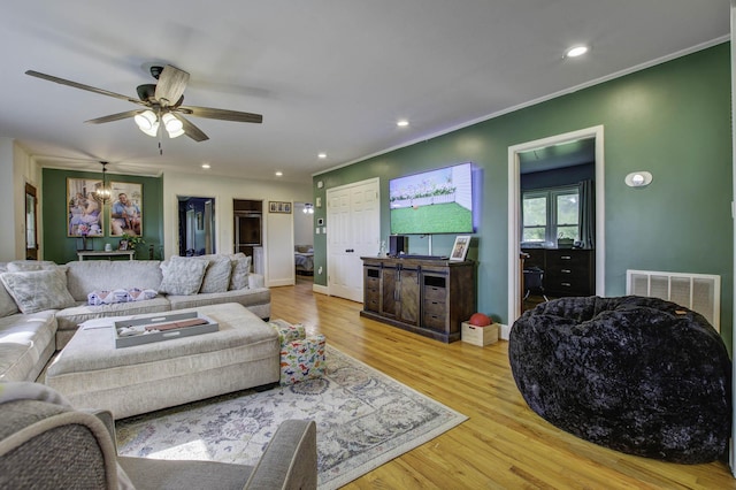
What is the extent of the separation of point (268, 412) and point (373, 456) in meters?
0.79

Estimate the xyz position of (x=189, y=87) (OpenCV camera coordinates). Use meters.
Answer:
(-1.58, -1.38, 3.09)

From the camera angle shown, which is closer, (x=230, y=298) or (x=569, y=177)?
(x=230, y=298)

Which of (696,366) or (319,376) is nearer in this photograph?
(696,366)

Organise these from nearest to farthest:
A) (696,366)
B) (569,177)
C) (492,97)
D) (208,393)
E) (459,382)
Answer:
(696,366), (208,393), (459,382), (492,97), (569,177)

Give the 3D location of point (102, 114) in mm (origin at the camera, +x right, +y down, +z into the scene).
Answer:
(-2870, -1413, 3793)

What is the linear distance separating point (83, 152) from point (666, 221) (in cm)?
739

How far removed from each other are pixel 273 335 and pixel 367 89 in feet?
7.50

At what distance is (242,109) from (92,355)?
2632mm

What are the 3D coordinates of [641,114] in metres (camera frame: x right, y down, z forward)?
(2.22, -1.06, 2.85)

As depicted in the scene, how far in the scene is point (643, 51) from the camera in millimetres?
2582

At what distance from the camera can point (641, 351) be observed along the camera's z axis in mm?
1789

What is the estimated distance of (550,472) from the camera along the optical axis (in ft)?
5.57

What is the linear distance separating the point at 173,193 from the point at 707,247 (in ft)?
25.5

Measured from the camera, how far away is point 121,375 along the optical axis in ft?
6.77

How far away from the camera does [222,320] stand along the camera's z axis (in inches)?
110

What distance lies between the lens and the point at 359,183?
5.99 metres

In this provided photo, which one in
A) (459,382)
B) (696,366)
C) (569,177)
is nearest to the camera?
(696,366)

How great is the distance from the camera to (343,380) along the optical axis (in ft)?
8.93

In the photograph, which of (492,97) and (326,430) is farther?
(492,97)

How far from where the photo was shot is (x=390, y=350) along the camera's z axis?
3.47m

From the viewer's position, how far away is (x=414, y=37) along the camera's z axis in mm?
2385

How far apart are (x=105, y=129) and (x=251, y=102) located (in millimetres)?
2225
